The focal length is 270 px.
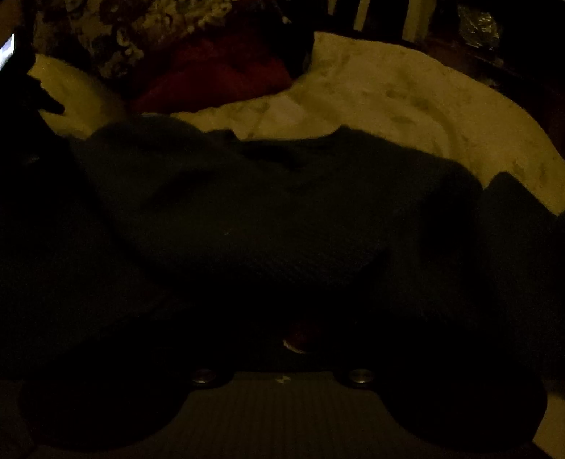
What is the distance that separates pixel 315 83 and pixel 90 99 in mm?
450

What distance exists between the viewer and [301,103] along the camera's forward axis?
1.493 ft

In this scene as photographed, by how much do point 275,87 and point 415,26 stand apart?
1473mm

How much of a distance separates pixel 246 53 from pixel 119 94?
0.254 metres

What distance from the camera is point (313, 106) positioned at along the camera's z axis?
0.440 metres

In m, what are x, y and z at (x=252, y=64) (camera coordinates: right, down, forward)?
(-0.060, -0.320, 0.450)

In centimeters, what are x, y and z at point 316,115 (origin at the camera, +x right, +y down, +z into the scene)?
(5.5, -18.9, 41.5)

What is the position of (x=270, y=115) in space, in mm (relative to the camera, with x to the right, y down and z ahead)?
(-20, -189, 417)

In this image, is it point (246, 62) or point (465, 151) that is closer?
point (465, 151)

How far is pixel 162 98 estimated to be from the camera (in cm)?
41.6

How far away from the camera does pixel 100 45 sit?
30.4 centimetres

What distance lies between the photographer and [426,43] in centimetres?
122.6

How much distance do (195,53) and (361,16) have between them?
1.604 metres

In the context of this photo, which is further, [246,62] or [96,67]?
[246,62]

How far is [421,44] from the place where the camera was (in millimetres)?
1253

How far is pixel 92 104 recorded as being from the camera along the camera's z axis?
33.4cm

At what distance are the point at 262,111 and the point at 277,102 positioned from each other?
0.152ft

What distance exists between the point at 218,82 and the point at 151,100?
12.9 cm

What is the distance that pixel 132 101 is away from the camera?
0.417 meters

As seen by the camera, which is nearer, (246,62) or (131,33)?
(131,33)

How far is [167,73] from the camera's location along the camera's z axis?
40.5 centimetres
